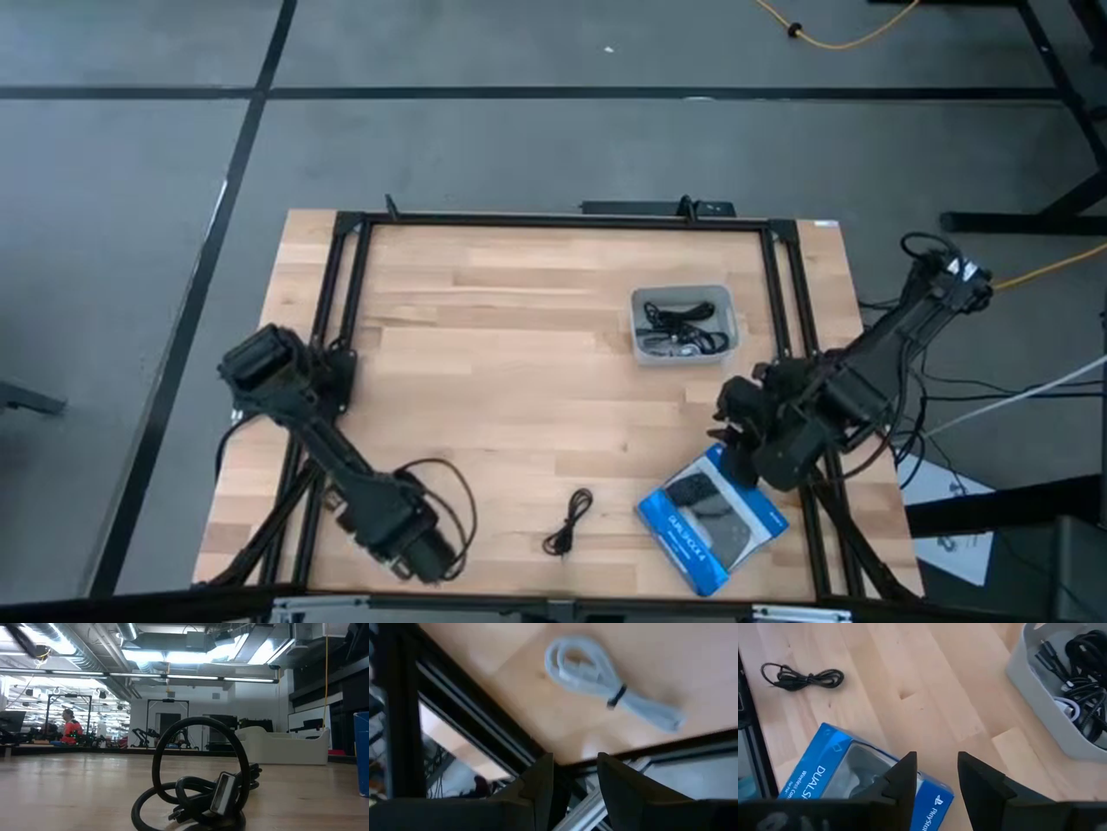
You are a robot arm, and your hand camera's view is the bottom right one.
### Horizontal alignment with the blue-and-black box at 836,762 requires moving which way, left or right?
Left

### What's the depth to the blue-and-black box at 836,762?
22.2 cm

